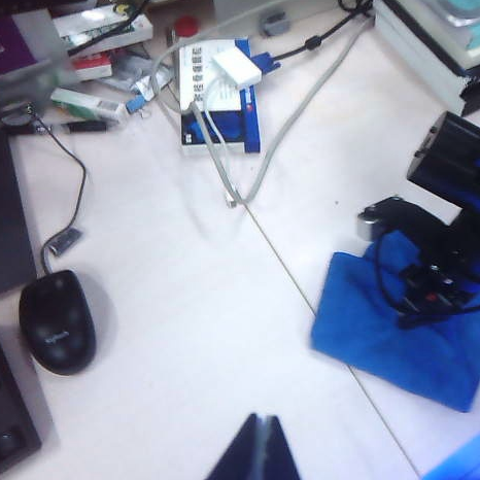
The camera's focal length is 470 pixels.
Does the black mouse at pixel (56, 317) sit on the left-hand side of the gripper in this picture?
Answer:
Yes
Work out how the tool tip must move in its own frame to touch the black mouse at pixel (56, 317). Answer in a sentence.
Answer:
The TCP reaches the black mouse at pixel (56, 317) after a tool-frame translation of 23.7 cm left, 21.1 cm down and 29.0 cm forward.
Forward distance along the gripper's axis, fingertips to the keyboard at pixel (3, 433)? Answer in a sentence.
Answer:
Counting only the direction the gripper points, the keyboard at pixel (3, 433) is ahead of the jaw tips by 20.5 cm.
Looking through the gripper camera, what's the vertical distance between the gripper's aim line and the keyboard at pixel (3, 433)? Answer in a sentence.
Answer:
In the wrist camera image, the vertical offset of the keyboard at pixel (3, 433) from the gripper's pointing line is 26.9 cm down.
